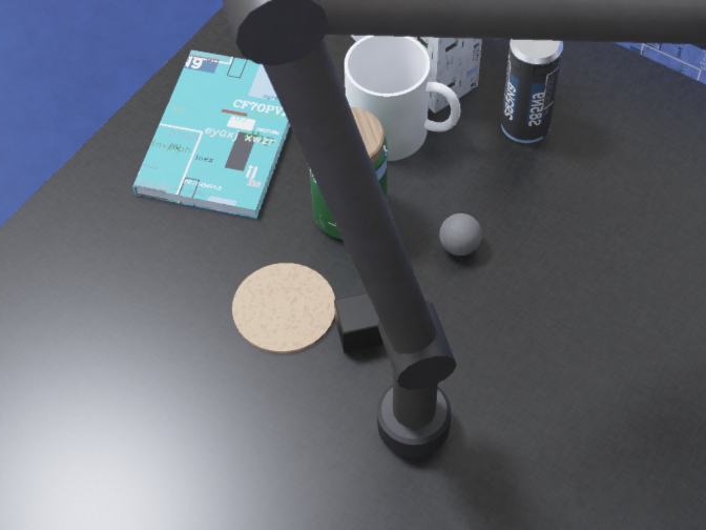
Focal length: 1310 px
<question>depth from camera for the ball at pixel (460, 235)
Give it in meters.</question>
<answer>It's roughly 1.31 meters from the lens.</answer>
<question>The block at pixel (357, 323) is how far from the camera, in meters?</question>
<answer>Roughly 1.25 meters.</answer>
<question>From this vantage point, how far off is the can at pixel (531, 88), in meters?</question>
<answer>Its depth is about 1.34 meters.</answer>
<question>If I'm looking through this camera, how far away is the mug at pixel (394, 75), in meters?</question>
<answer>About 1.42 meters from the camera.</answer>
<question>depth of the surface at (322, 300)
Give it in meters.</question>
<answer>It's roughly 1.31 meters from the lens.</answer>
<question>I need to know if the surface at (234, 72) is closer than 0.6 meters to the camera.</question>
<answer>No</answer>
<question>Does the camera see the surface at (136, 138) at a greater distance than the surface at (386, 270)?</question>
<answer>Yes</answer>
